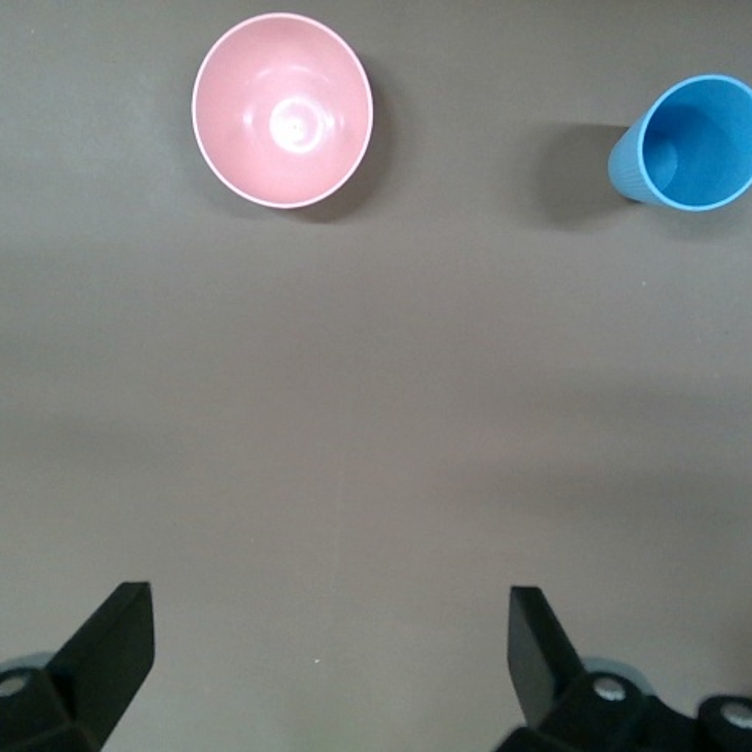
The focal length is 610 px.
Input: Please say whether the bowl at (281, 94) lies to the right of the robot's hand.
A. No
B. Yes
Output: A
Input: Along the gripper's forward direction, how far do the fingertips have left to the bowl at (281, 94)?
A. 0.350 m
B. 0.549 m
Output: A
